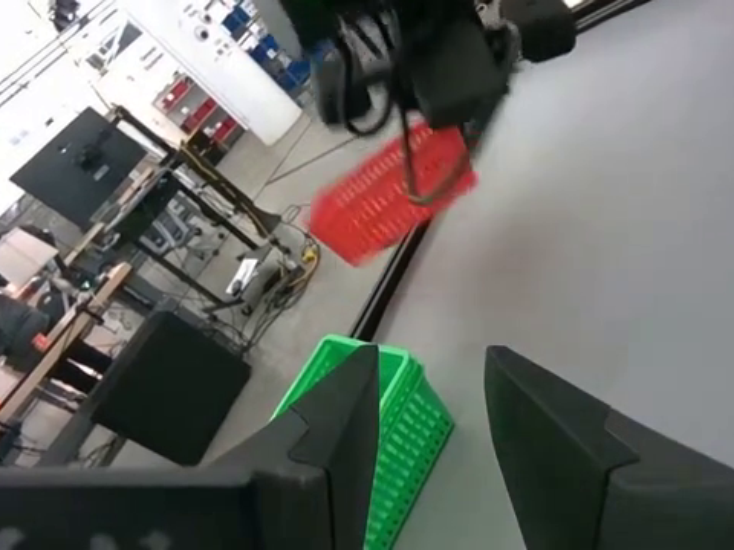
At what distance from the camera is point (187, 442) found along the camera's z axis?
2.500 metres

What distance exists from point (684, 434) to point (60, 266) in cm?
308.5

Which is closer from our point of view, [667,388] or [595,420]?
[595,420]

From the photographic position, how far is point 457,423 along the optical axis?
0.351 meters

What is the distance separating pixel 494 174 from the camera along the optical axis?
0.532 meters

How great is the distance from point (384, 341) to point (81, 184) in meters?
2.614

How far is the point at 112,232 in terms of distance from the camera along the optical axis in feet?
8.965

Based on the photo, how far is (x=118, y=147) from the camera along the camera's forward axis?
8.848 ft

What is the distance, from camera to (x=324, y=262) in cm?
300.1

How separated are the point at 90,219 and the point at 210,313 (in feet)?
3.033

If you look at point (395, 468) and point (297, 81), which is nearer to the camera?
point (395, 468)

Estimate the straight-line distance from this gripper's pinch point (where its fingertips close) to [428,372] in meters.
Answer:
0.310

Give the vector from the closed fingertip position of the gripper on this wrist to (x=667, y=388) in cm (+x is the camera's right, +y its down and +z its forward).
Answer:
(14.8, 4.2, 15.1)

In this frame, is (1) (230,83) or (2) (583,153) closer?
(2) (583,153)

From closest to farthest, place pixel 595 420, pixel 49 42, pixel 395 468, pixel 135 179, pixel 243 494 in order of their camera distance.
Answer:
pixel 243 494 < pixel 595 420 < pixel 395 468 < pixel 135 179 < pixel 49 42

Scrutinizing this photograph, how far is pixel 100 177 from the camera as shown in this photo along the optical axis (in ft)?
8.632

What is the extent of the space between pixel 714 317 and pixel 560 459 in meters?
0.257

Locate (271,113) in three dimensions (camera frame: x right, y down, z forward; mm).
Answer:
(-956, -1625, 5043)

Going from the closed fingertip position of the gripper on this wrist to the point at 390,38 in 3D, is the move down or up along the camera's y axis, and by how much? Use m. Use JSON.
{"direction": "up", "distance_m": 0.167}

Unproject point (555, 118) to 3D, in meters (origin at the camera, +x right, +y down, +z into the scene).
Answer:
(0.199, -0.165, 0.512)

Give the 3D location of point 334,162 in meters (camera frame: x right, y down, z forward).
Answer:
(-0.253, -0.881, 3.913)

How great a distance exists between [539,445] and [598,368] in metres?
0.253

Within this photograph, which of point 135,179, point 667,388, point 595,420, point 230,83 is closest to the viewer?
point 595,420

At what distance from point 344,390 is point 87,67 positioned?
5014 mm

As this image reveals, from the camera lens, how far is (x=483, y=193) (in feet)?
1.718

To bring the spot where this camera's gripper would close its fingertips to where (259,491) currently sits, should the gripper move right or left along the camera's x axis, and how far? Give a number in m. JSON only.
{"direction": "left", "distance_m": 0.023}

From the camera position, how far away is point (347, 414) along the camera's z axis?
7.2cm
